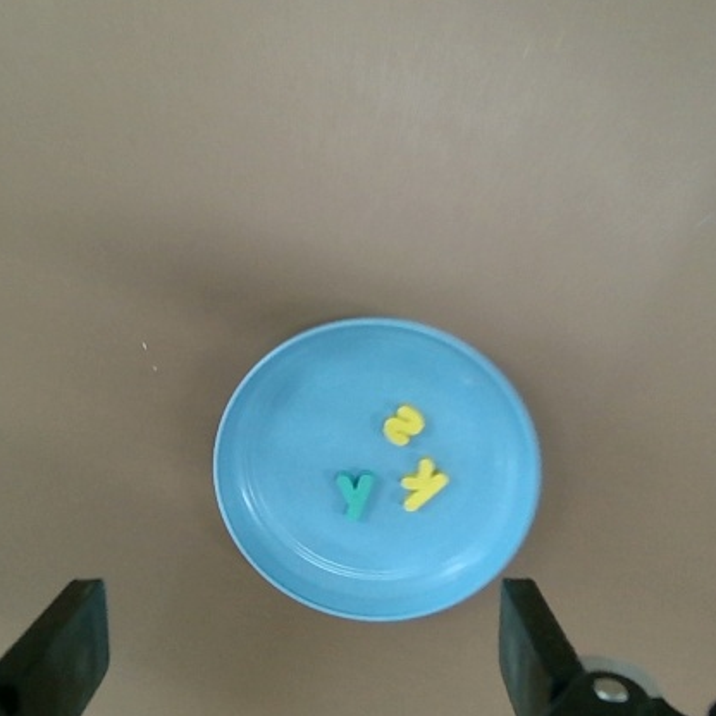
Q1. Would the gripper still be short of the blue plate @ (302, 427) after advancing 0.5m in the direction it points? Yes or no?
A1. no

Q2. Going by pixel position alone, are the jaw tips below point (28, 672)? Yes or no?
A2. no

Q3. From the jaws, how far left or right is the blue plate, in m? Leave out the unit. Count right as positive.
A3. -0.019

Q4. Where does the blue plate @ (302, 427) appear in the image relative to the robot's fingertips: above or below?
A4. above

